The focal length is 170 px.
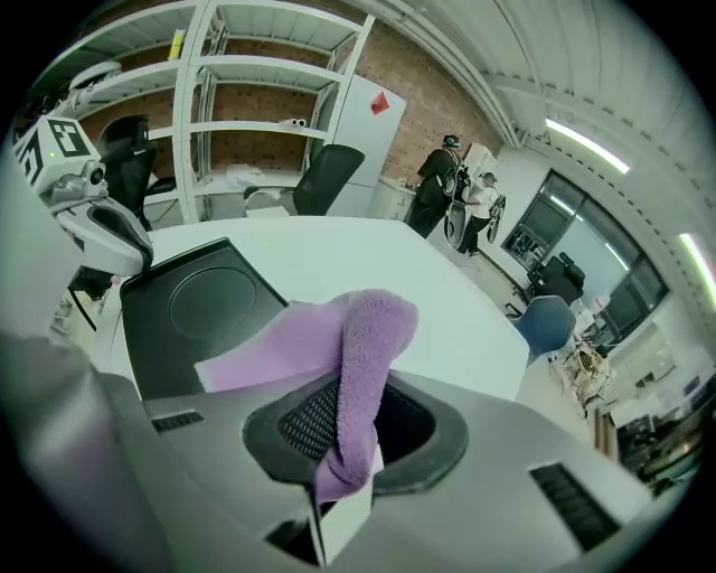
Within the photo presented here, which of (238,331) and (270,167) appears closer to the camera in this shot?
(238,331)

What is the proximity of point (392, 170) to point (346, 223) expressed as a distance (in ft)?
7.093

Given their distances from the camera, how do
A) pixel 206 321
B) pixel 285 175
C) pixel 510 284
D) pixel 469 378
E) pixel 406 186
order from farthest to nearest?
1. pixel 510 284
2. pixel 406 186
3. pixel 285 175
4. pixel 469 378
5. pixel 206 321

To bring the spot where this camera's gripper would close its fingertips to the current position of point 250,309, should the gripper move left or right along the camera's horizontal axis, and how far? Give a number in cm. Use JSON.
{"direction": "left", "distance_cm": 8.7}

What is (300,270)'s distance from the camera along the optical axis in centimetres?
29.8

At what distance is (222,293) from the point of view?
0.420ft

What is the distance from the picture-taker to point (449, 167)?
4.661ft

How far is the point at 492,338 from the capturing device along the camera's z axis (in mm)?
319

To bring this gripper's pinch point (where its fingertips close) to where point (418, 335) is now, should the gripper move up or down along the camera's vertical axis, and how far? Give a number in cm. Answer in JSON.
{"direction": "down", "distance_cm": 3.3}

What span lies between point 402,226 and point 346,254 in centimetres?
32.8

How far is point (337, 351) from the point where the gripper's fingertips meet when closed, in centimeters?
1.7

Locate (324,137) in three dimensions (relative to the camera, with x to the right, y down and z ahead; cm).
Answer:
(-25.2, -104.6, 95.8)

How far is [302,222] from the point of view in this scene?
408 millimetres

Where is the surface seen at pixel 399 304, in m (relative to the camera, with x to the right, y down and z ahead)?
(0.021, 0.011, 0.087)

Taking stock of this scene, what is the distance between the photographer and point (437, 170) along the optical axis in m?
1.469

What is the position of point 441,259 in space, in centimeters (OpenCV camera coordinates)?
(25.6, -8.1, 50.3)

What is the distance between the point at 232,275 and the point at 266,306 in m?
0.054

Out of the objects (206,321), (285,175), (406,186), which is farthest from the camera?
(406,186)

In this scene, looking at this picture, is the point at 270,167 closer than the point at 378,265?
No

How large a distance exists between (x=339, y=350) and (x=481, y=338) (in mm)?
354

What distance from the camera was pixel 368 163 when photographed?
129.8cm

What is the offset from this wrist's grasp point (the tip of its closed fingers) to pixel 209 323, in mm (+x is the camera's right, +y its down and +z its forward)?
(-114, -22, 0)

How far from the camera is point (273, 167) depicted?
144.8cm

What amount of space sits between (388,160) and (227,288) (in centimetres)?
248.5

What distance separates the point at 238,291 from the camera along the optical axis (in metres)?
0.136

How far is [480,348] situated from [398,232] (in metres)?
0.418

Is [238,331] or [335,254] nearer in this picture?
[238,331]
